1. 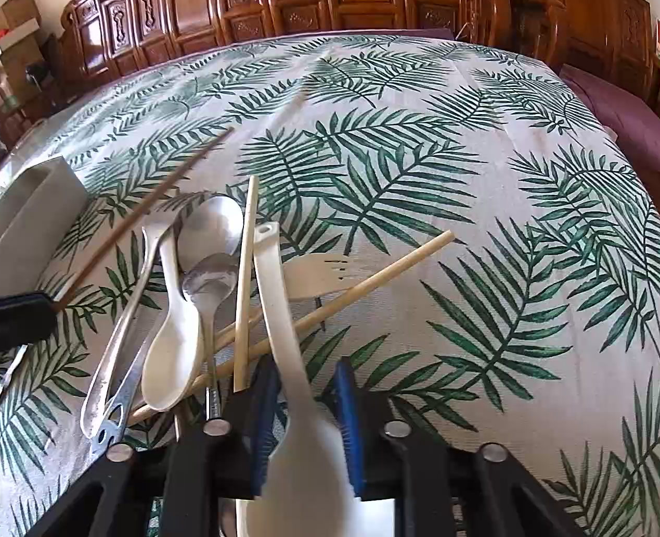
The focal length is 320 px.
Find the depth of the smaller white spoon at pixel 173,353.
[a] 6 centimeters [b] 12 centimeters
b

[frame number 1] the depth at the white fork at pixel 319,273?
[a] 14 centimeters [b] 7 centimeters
a

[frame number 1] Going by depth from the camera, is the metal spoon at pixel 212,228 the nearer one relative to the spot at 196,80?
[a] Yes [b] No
a

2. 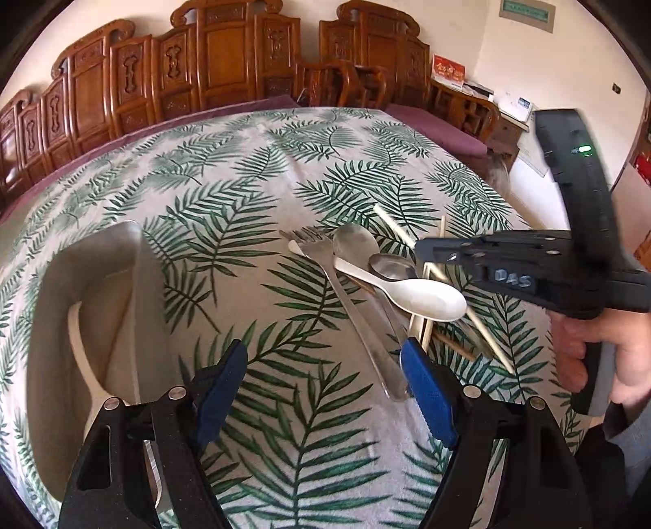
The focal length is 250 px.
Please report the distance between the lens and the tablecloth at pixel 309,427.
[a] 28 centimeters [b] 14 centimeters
b

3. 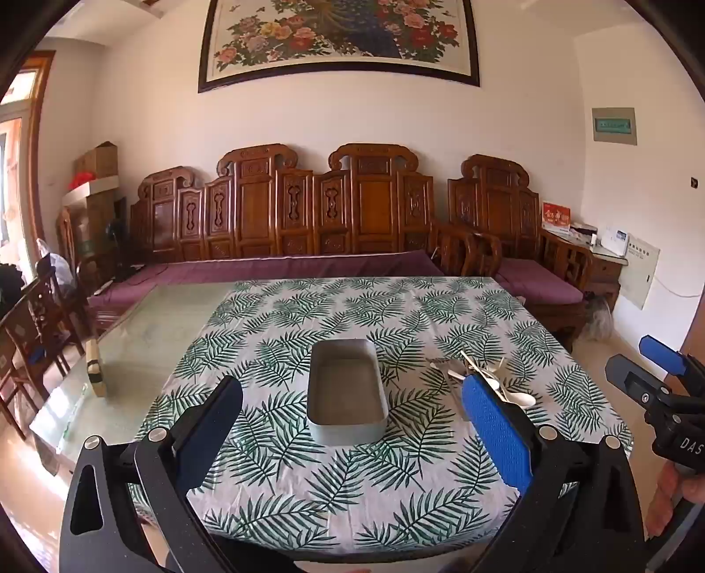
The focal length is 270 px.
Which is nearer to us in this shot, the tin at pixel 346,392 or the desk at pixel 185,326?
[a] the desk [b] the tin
b

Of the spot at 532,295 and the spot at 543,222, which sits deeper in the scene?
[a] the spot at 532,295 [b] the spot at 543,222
b

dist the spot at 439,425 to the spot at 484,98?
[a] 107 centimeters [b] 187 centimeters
b

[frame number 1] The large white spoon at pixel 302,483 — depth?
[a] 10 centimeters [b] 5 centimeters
a

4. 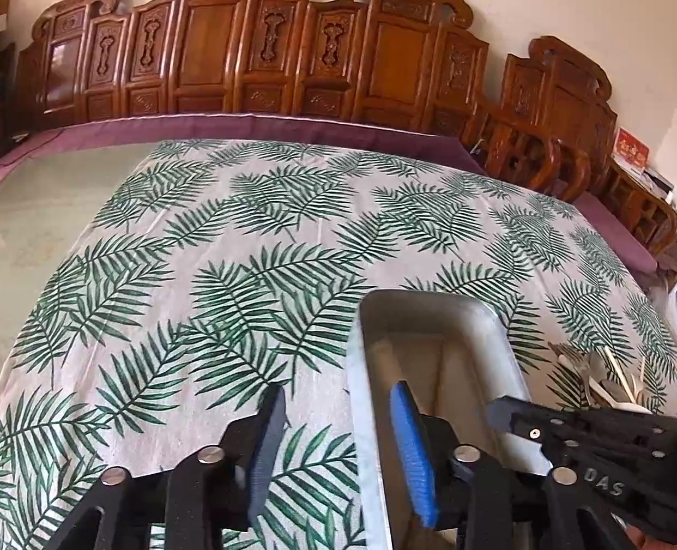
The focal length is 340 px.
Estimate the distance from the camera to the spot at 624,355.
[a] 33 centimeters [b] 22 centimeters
a

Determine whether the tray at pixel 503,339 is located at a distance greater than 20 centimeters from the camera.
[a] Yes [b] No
a

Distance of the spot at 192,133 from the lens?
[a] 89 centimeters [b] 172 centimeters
a

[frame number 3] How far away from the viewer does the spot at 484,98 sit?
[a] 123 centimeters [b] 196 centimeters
a

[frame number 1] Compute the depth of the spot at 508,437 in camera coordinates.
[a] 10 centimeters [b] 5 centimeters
a

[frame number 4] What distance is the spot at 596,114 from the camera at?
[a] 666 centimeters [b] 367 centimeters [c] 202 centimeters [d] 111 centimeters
d

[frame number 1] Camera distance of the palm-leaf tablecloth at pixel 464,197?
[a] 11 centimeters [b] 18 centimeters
b

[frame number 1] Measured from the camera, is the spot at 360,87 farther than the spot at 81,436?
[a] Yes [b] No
a

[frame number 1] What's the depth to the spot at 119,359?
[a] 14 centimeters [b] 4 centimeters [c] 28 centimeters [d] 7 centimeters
a

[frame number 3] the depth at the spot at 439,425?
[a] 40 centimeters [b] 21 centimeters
a

